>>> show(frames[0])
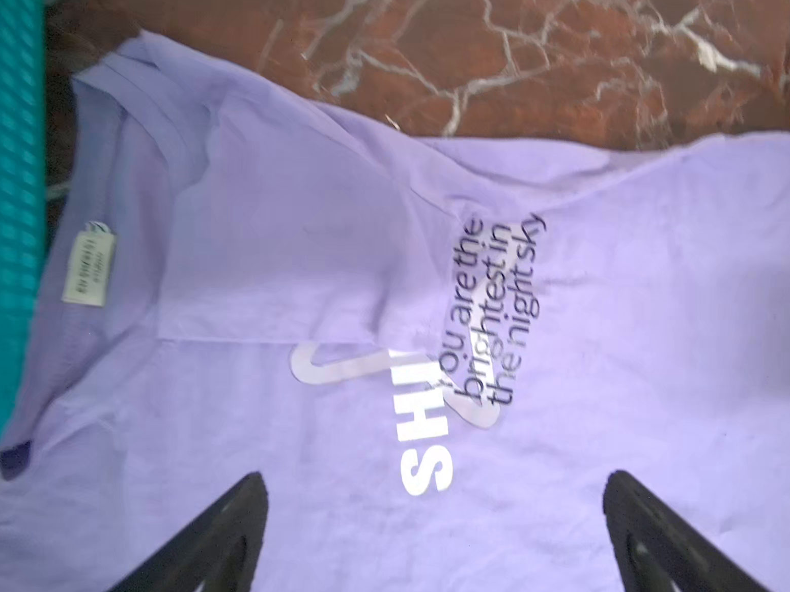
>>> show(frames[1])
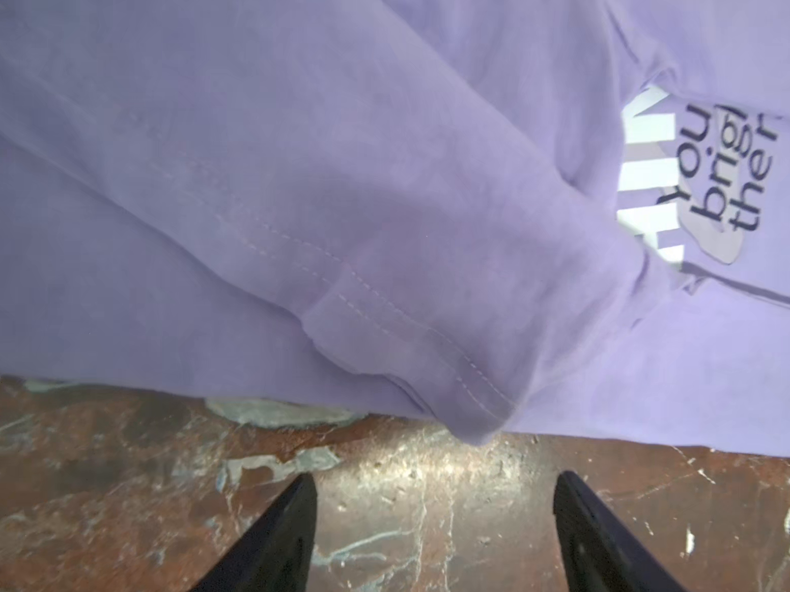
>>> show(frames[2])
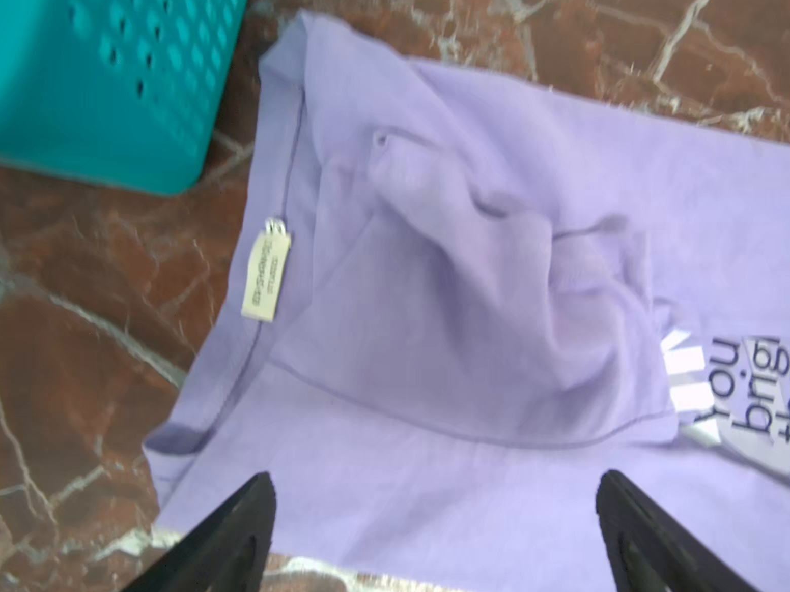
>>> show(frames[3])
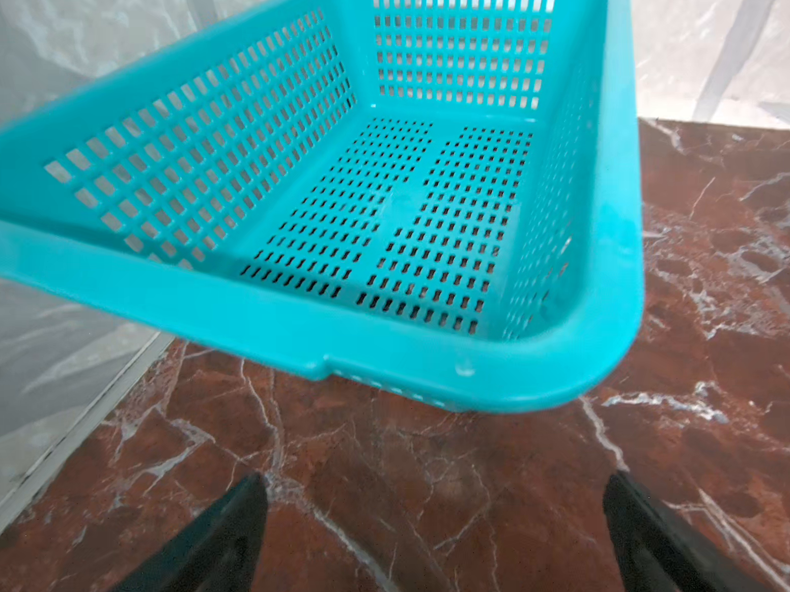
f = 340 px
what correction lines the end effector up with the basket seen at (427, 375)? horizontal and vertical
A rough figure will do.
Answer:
left 0 centimeters; up 4 centimeters
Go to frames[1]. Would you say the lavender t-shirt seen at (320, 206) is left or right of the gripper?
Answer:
left
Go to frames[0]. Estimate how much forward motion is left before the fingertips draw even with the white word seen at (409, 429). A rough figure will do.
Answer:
10 centimeters
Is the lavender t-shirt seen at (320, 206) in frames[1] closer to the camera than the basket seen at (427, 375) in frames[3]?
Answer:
no
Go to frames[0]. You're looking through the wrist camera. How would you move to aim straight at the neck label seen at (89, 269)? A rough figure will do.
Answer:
left 20 centimeters; up 1 centimeter
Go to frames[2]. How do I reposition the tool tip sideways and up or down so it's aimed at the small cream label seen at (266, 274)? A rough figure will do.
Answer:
left 8 centimeters; up 2 centimeters
